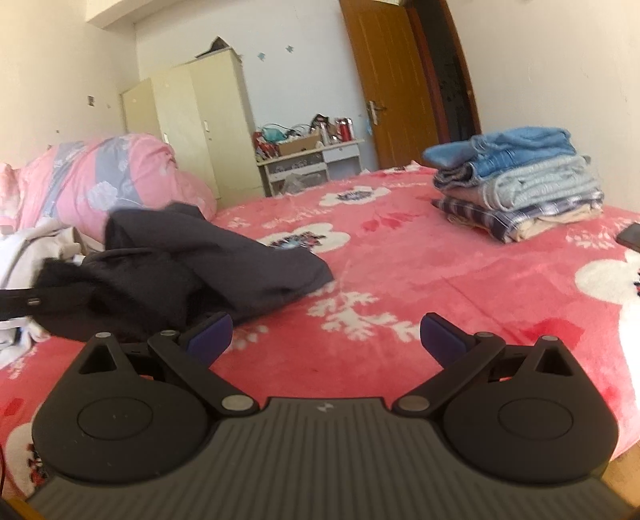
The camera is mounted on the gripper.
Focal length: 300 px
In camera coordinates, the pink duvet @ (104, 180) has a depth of 81.0 centimeters.
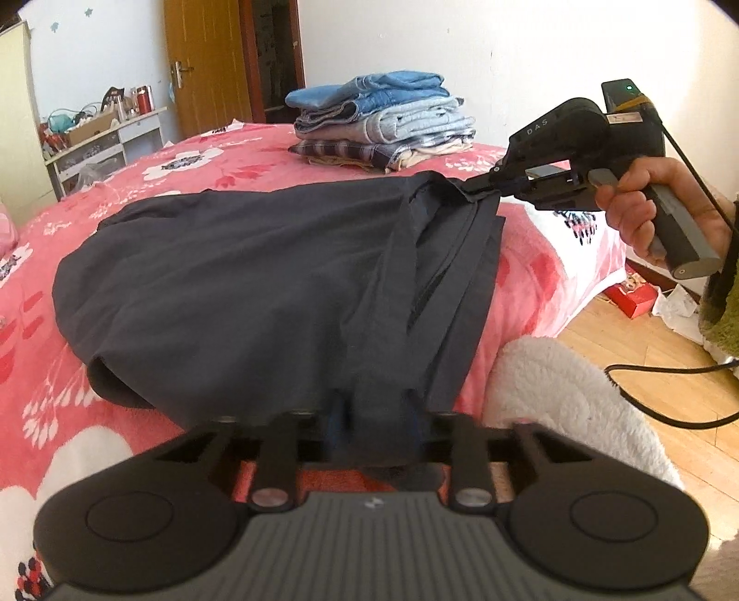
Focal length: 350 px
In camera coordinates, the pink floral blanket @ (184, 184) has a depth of 55.9 centimeters.
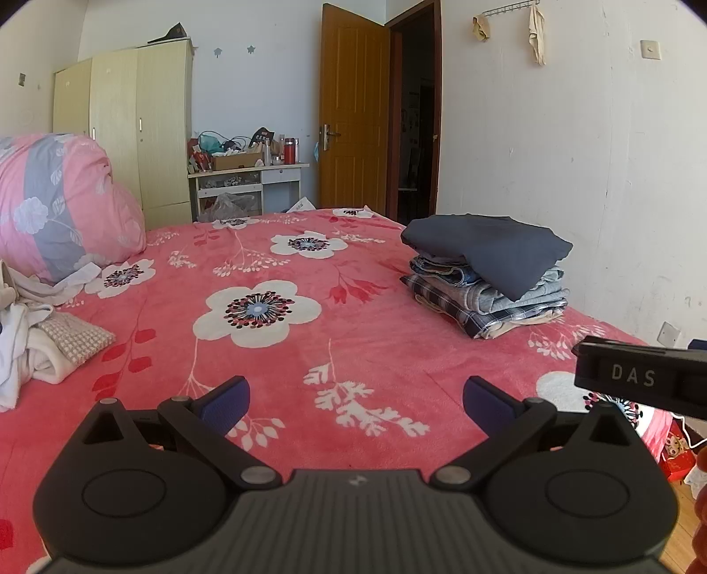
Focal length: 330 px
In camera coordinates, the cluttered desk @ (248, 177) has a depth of 212.1 centimeters.
